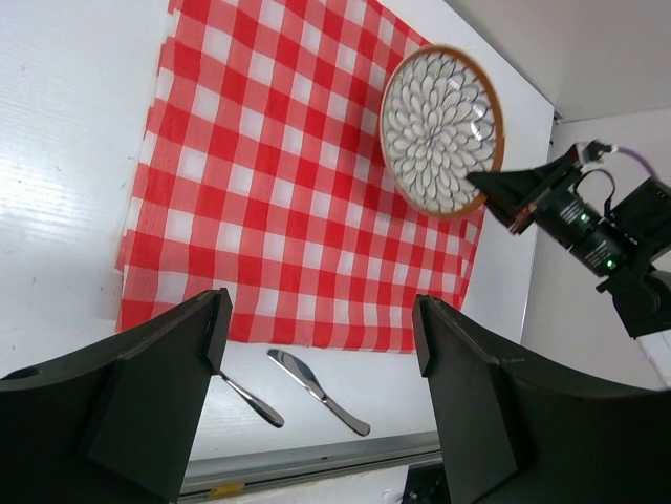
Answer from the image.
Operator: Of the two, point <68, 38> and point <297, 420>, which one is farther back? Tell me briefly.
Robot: Looks like point <297, 420>.
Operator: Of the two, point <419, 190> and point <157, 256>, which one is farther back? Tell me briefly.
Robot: Looks like point <419, 190>.
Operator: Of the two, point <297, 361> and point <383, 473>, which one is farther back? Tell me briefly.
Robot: Looks like point <383, 473>.
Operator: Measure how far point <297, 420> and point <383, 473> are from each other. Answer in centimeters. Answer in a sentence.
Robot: It's about 19.7 centimeters.
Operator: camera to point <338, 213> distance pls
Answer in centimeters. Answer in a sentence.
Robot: That's 53.6 centimeters.
